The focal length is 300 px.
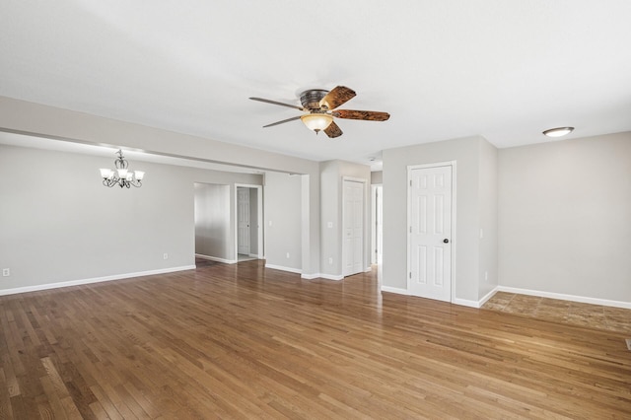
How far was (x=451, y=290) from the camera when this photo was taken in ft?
15.3

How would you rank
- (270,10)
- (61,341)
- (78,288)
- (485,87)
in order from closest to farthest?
(270,10)
(485,87)
(61,341)
(78,288)

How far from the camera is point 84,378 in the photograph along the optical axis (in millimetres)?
2590

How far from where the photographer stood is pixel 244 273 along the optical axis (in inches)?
278

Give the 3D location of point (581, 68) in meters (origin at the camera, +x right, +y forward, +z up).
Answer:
(2.09, 2.36, 1.11)

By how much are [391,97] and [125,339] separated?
153 inches

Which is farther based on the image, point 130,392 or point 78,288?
point 78,288

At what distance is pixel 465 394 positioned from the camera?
232 cm

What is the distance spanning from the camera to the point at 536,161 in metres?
5.00

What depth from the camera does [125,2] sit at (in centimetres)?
161

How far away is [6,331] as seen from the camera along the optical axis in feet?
11.8

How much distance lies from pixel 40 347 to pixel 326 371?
10.0 ft

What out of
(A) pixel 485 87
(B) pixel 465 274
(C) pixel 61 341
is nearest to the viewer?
(A) pixel 485 87

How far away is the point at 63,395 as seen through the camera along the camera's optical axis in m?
2.33

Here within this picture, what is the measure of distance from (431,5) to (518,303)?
469 cm

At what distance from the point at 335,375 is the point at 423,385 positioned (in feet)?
2.38

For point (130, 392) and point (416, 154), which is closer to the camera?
point (130, 392)

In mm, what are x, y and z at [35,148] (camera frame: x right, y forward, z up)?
(-5079, 5430, 1116)

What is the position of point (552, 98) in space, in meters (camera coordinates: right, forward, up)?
(2.36, 2.99, 1.12)

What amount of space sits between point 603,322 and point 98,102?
21.1 feet

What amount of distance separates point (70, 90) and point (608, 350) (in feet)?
19.2

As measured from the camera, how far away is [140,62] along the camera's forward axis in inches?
89.2

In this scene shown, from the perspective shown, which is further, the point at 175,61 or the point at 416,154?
the point at 416,154
